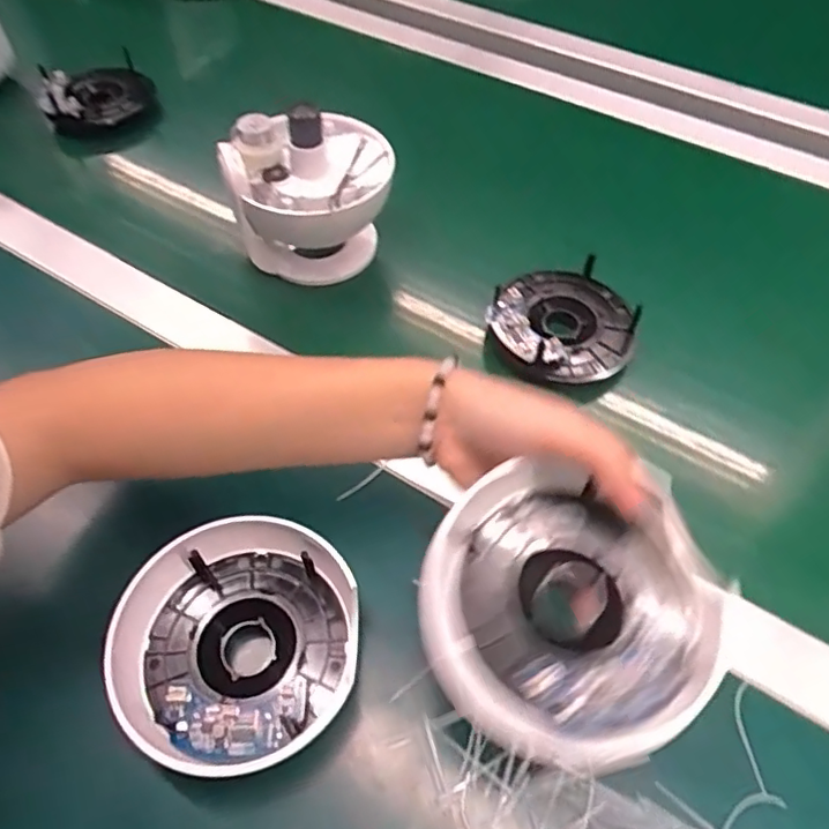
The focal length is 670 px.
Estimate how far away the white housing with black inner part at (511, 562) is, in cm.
27.7
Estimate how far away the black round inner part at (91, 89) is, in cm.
61.9
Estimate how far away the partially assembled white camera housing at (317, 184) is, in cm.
48.2
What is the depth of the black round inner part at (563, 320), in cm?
46.8
